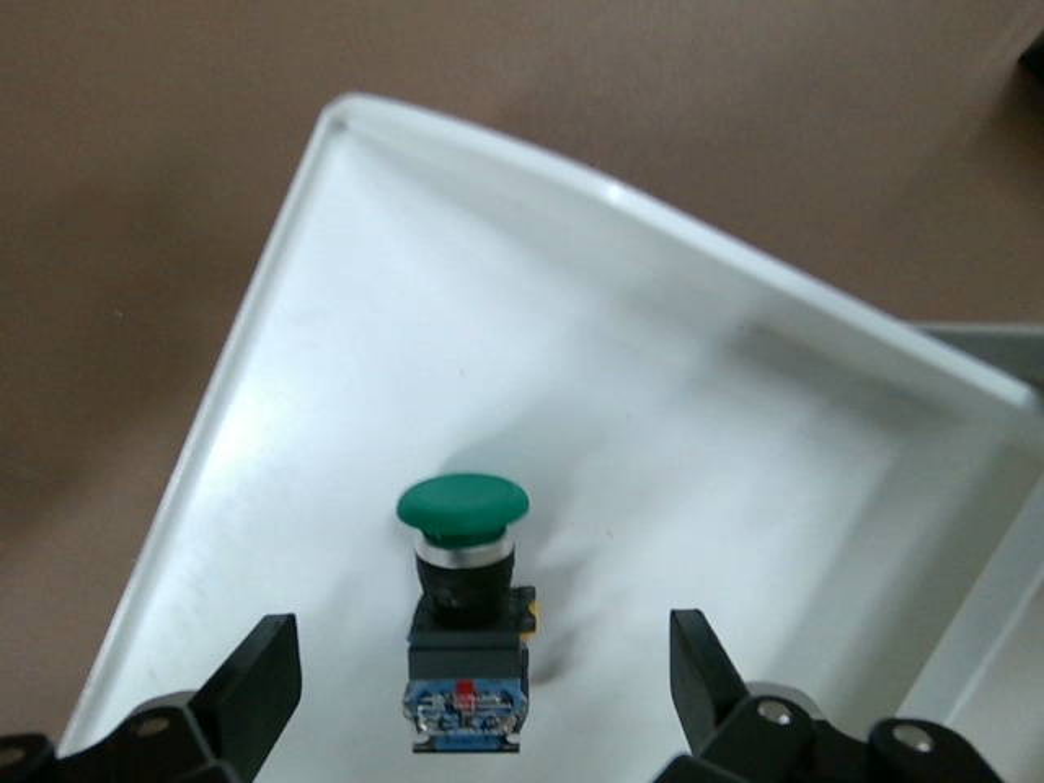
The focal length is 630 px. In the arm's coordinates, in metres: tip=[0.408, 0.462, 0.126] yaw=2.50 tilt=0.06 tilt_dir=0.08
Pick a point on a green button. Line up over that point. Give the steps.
Green button: at (462, 509)
Where the gripper would land: (490, 592)
Error right in the image ≈ -0.007 m
Error up in the image ≈ 0.025 m
Image right, in the arm's axes = (cos(yaw), sin(yaw)) = (cos(2.50), sin(2.50)) = (-0.801, 0.598)
Image up, in the arm's axes = (-sin(yaw), cos(yaw)) = (-0.598, -0.801)
Move = error right × image right + error up × image up = -0.007 × (-0.801, 0.598) + 0.025 × (-0.598, -0.801) = (-0.009, -0.024) m
Target = tip + move = (0.408, 0.462) + (-0.009, -0.024) = (0.399, 0.438) m
Length of the move = √((-0.009)² + (-0.024)²) = 0.026 m
Already lined up (within 0.02 m)? 0.026 ≥ 0.02, so no
